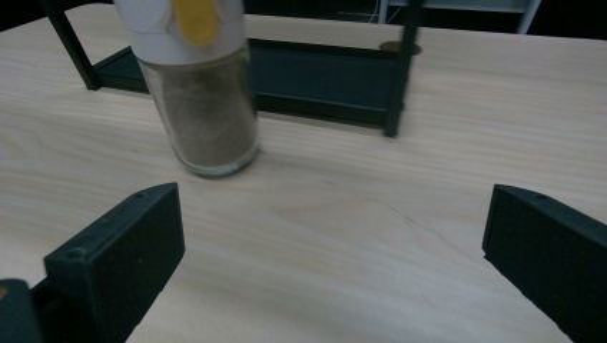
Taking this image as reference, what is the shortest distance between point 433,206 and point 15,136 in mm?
461

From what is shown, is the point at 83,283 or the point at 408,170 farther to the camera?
the point at 408,170

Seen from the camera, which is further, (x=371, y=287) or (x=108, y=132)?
(x=108, y=132)

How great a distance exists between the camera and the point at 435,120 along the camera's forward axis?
0.370 m

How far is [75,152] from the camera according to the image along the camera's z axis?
1.098 feet

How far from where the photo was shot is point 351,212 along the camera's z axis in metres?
0.265

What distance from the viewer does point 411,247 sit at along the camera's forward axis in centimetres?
23.7

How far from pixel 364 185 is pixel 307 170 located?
5.8 cm

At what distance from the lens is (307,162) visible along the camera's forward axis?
31.8cm

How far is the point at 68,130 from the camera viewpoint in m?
0.366

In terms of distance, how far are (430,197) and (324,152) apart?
0.114 m

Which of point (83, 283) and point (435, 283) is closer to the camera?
point (83, 283)

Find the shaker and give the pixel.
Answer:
(196, 92)

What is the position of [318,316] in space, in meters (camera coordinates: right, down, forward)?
(0.010, 0.094, 0.201)

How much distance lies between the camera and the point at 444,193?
278 mm

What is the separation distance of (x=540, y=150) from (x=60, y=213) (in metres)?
0.467

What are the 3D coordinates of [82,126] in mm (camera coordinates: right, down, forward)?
(-266, -54, 373)

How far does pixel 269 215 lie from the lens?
0.875 feet
